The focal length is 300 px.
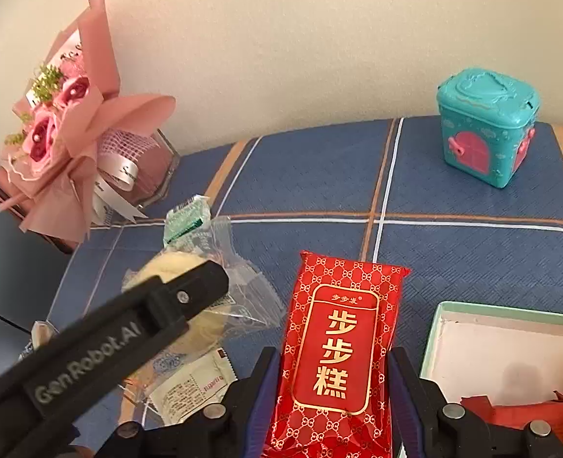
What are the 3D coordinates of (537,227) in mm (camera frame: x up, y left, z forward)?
(11, -206, 180)

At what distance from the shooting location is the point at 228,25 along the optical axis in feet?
1.10

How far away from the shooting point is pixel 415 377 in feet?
0.27

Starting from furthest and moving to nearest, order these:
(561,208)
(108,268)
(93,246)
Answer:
1. (93,246)
2. (108,268)
3. (561,208)

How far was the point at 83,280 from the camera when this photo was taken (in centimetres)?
46.4

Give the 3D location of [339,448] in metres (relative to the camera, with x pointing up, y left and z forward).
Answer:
(-0.081, -0.019, 0.089)

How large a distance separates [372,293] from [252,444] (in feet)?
0.28

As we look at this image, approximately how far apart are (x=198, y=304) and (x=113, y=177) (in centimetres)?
30.9

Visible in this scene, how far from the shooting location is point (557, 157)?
0.21 metres

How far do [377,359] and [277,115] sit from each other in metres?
0.40

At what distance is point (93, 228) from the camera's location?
22.19 inches

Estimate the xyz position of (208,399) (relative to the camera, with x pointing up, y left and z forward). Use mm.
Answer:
(-133, 64, 209)

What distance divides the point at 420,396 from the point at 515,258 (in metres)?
0.17

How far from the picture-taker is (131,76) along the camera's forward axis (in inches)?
17.07

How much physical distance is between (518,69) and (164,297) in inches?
15.69

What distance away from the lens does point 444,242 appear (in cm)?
21.3

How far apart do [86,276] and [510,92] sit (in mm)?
641

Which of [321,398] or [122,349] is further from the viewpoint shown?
[321,398]

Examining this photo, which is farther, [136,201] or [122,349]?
[136,201]

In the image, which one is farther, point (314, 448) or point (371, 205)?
point (371, 205)

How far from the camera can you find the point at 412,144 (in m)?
0.29

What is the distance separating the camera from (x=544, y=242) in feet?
0.56

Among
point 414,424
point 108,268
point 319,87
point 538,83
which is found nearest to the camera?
point 414,424
